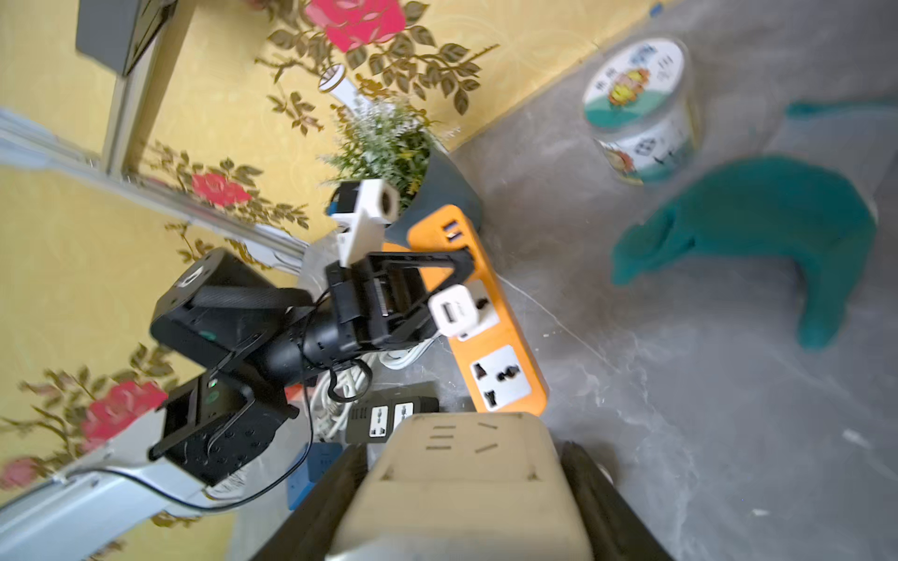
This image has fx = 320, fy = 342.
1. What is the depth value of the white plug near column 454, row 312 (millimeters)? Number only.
188
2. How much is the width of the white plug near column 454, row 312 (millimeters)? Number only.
27
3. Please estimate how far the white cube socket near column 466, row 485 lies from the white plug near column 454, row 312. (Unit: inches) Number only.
4.7
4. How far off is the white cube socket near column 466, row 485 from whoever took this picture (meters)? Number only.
0.071
